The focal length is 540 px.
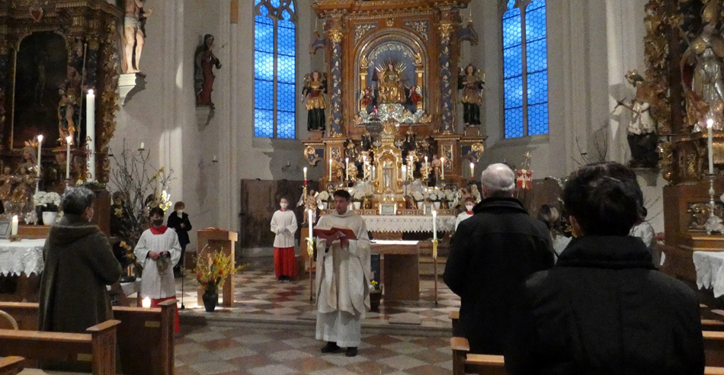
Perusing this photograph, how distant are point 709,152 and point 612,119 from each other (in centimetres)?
663

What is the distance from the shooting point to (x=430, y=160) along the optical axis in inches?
586

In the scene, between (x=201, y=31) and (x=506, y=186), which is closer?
(x=506, y=186)

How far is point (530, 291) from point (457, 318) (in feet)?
6.80

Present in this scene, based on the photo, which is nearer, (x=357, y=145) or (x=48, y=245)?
(x=48, y=245)

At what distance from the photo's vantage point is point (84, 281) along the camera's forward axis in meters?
3.55

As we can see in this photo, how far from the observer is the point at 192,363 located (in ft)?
17.3

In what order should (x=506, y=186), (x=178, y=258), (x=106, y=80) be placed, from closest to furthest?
1. (x=506, y=186)
2. (x=178, y=258)
3. (x=106, y=80)

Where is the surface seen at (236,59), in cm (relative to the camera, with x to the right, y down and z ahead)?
(-367, -374, 1566)

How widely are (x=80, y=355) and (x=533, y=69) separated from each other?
49.0 feet

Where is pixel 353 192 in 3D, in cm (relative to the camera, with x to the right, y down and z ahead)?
(-20, 12, 1312)

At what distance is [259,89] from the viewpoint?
1692 cm

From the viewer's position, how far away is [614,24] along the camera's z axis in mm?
11242

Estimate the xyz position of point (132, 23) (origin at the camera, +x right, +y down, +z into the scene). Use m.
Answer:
(-4.45, -3.18, 10.36)

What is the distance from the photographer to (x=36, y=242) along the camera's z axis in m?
5.85

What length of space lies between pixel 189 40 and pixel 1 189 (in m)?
6.55

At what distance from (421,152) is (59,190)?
29.3ft

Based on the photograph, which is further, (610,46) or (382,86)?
(382,86)

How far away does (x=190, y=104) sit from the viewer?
13.6m

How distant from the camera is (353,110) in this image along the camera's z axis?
1546cm

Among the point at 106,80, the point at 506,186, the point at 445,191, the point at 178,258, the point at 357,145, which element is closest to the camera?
the point at 506,186

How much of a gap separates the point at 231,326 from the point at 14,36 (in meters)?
6.86

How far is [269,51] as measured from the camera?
1716cm
